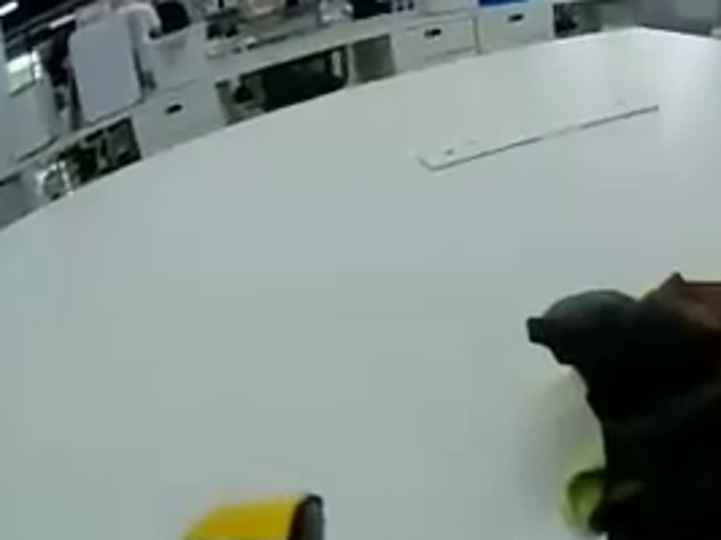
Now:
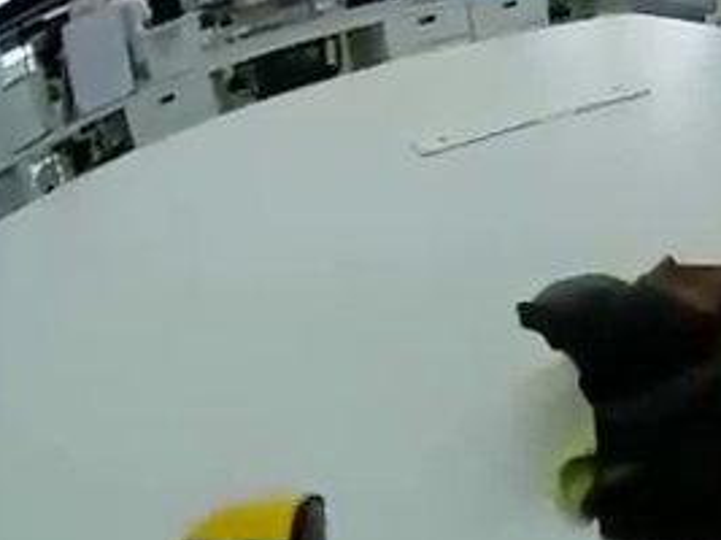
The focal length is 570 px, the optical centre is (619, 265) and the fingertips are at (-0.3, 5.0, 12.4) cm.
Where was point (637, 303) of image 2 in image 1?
[645, 319]
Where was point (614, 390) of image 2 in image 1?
[623, 407]
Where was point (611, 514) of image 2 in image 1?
[619, 528]
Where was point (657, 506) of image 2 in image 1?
[664, 520]
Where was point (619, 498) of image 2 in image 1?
[627, 512]
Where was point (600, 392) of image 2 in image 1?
[609, 409]
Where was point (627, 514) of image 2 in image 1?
[635, 528]
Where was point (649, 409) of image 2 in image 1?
[657, 425]
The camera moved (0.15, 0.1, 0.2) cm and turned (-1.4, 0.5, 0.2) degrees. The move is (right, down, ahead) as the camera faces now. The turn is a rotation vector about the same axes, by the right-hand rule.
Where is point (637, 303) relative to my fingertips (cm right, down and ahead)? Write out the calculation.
Same point in image 1: (645, 319)
Lens distortion: small
Corrected for the turn = (645, 319) rotated by (1.4, -0.5, -0.2) degrees = (640, 305)
Parallax in x = 640 - 637 = 3 px, too small to triangulate
Estimated depth ≈ 22.7 cm
Right of the camera = (x - centre x) · depth / focal length = (637 - 619) · 22.7 / 570 = 0.7 cm
Down from the camera = (y - centre y) · depth / focal length = (303 - 265) · 22.7 / 570 = 1.5 cm
From the fingertips = (right, down, depth) - fingertips = (0.7, 1.5, 22.7) - (-0.3, 5.0, 12.4) = (1.0, -3.5, 10.3) cm
Is that point where the fingertips would close? no
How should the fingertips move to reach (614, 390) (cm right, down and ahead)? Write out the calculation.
Same point in image 1: (623, 407)
Lens distortion: small
Corrected for the turn = (623, 407) rotated by (1.4, -0.5, -0.2) degrees = (618, 392)
Parallax in x = 618 - 614 = 4 px, too small to triangulate
Estimated depth ≈ 21.7 cm
Right of the camera = (x - centre x) · depth / focal length = (614 - 619) · 21.7 / 570 = -0.2 cm
Down from the camera = (y - centre y) · depth / focal length = (390 - 265) · 21.7 / 570 = 4.8 cm
From the fingertips = (right, down, depth) - fingertips = (-0.2, 4.8, 21.7) - (-0.3, 5.0, 12.4) = (0.1, -0.2, 9.3) cm
Is that point where the fingertips would close? no
